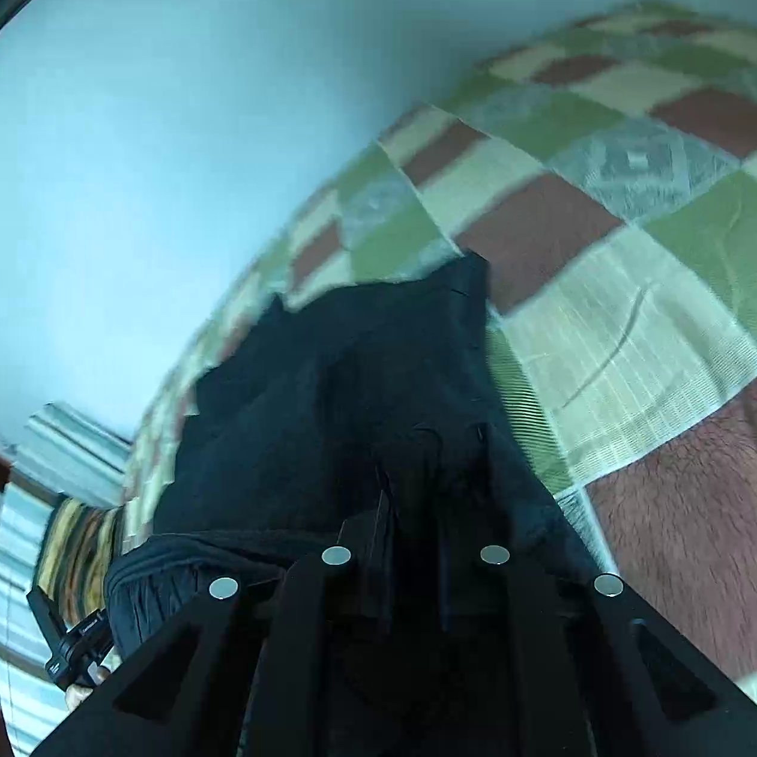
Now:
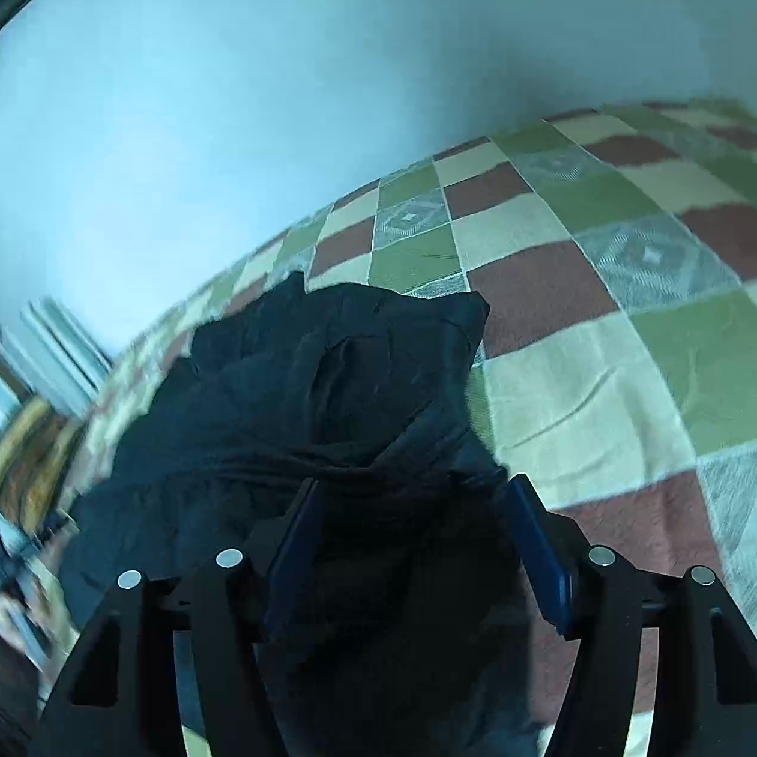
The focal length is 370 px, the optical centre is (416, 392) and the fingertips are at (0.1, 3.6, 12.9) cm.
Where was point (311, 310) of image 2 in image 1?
[304, 328]
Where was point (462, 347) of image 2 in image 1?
[472, 315]
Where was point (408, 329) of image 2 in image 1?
[408, 315]
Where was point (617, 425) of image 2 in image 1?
[670, 348]
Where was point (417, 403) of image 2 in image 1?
[438, 392]
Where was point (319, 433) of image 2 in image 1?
[343, 457]
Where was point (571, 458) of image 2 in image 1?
[631, 400]
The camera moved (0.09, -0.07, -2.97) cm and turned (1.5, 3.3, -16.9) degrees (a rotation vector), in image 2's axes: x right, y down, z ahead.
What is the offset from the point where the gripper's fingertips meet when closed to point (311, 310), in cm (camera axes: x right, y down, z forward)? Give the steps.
Same point in image 1: (304, 328)
Lens distortion: small
With the camera's turn undone = (304, 328) rotated by (-1.5, -3.3, 16.9) degrees = (304, 304)
Parallax in x = 304 - 311 = -7 px, too small to triangulate
Depth ≈ 33.1 cm
Right of the camera ≈ -9.8 cm
Down from the camera ≈ -7.8 cm
Offset = (right, down, depth) - fingertips = (-9.8, -7.8, 33.1) - (0.1, 3.6, 12.9) = (-9.9, -11.4, 20.2) cm
Is that point where the fingertips would close? no
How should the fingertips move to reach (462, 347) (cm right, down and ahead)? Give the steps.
Same point in image 1: (472, 315)
Lens distortion: small
With the camera's turn undone = (472, 315) rotated by (-1.5, -3.3, 16.9) degrees = (469, 342)
Parallax in x = 469 - 462 = 7 px, too small to triangulate
Depth ≈ 22.3 cm
Right of the camera = (x - centre x) × depth / focal length = (462 - 416) × 22.3 / 370 = 2.8 cm
Down from the camera = (y - centre y) × depth / focal length = (347 - 392) × 22.3 / 370 = -2.7 cm
Offset = (right, down, depth) - fingertips = (2.8, -2.7, 22.3) - (0.1, 3.6, 12.9) = (2.7, -6.3, 9.4) cm
Is that point where the fingertips would close? no
